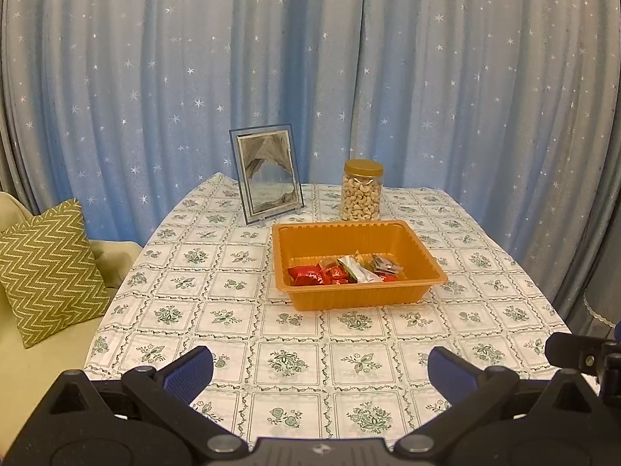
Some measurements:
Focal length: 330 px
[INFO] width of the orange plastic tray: 0.270m
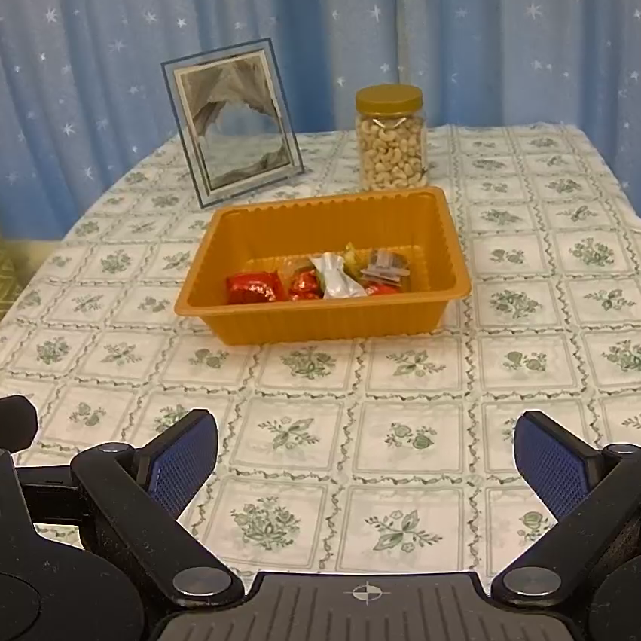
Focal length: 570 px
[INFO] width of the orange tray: 0.270m
